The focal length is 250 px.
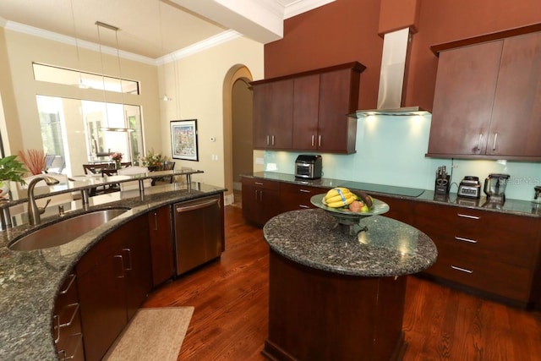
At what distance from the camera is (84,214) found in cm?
200

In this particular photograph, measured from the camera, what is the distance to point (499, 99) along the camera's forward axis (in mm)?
2283

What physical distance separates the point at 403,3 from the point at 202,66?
3.96 m

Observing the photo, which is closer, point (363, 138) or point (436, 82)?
point (436, 82)

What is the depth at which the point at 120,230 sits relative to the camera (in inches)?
72.3

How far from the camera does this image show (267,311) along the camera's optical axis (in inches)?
86.7

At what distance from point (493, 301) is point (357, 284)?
80.6 inches

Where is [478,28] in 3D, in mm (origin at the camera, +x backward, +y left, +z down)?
(-2516, -2095, -1536)

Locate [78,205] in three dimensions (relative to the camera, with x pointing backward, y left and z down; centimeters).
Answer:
(-216, 166, 21)

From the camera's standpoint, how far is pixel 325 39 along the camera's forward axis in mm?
3539

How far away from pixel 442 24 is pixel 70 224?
405cm

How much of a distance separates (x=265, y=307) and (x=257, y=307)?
8 cm

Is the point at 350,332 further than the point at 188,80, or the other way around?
the point at 188,80

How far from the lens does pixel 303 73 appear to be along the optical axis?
3.46 metres

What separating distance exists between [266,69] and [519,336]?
4.34 metres

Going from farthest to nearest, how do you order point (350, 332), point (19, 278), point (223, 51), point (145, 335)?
point (223, 51) > point (145, 335) > point (350, 332) > point (19, 278)

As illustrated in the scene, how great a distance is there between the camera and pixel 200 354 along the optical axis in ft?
5.82

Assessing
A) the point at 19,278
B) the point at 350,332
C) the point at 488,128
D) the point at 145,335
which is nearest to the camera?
the point at 19,278

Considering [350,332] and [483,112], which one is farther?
[483,112]

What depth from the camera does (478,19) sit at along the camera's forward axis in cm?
251

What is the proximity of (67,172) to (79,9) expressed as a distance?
3120mm

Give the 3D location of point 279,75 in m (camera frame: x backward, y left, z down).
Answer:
(-4.07, -0.15, -1.71)

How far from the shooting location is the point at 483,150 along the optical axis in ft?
7.86
